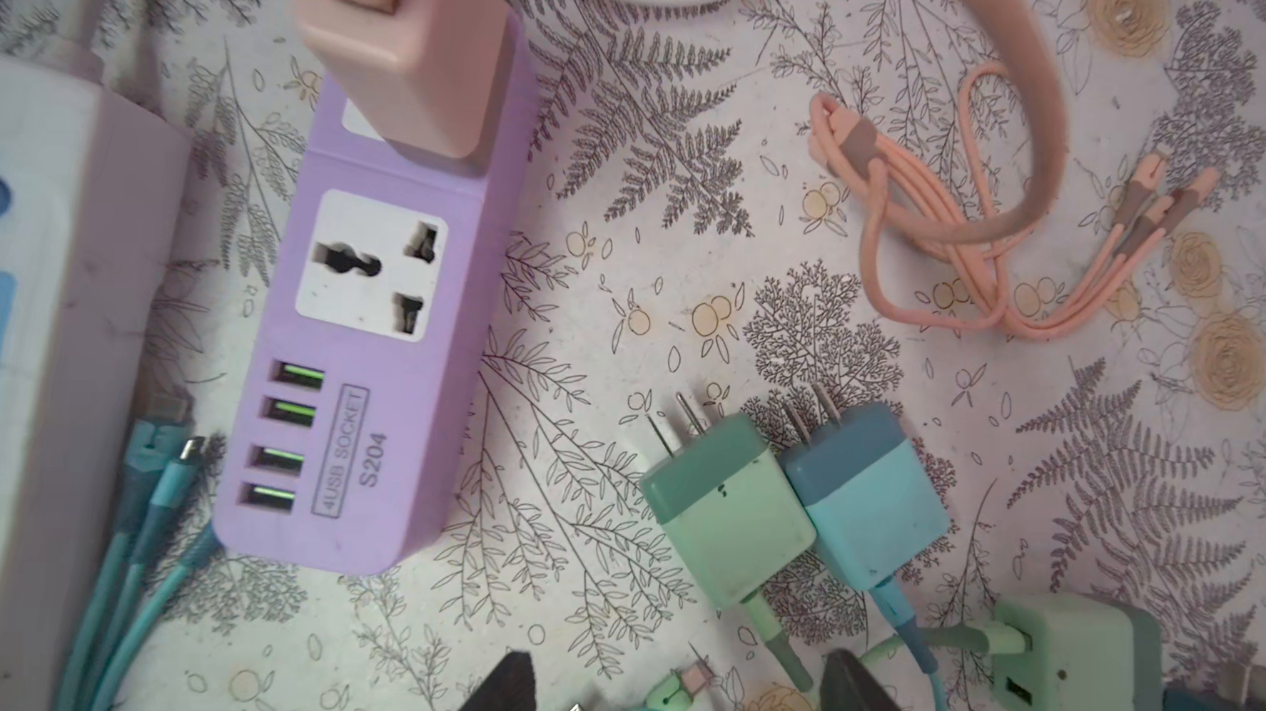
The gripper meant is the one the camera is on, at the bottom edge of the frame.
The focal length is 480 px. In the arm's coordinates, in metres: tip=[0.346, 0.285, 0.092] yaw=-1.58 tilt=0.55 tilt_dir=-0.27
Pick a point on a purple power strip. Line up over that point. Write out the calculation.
Purple power strip: at (340, 481)
Going straight down, the gripper lands at: (637, 576)
Offset right in the picture ≈ -0.083 m
Offset up in the picture ≈ 0.034 m
Picture right, in the arm's axes = (cos(yaw), sin(yaw)) = (cos(-1.58), sin(-1.58)) = (-0.009, -1.000)
Picture up, in the arm's axes = (-sin(yaw), cos(yaw)) = (1.000, -0.009)
Move = offset right × picture right + offset up × picture up = -0.083 × (-0.009, -1.000) + 0.034 × (1.000, -0.009) = (0.035, 0.083) m
New position = tip + move = (0.346, 0.285) + (0.035, 0.083) = (0.381, 0.368) m
Length of the move = √(0.035² + 0.083²) = 0.090 m
Lined up to begin with (within 0.02 m)? 0.090 ≥ 0.02, so no
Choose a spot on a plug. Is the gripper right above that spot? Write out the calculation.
Plug: at (1077, 685)
Going straight down, the gripper lands at: (637, 576)
Offset right in the picture ≈ 0.148 m
Offset up in the picture ≈ -0.034 m
Picture right, in the arm's axes = (cos(yaw), sin(yaw)) = (cos(-1.58), sin(-1.58)) = (-0.009, -1.000)
Picture up, in the arm's axes = (-sin(yaw), cos(yaw)) = (1.000, -0.009)
Move = offset right × picture right + offset up × picture up = 0.148 × (-0.009, -1.000) + (-0.034) × (1.000, -0.009) = (-0.035, -0.148) m
New position = tip + move = (0.346, 0.285) + (-0.035, -0.148) = (0.311, 0.137) m
Length of the move = √((-0.035)² + (-0.148)²) = 0.152 m
Lined up (within 0.02 m)? 0.152 ≥ 0.02, so no
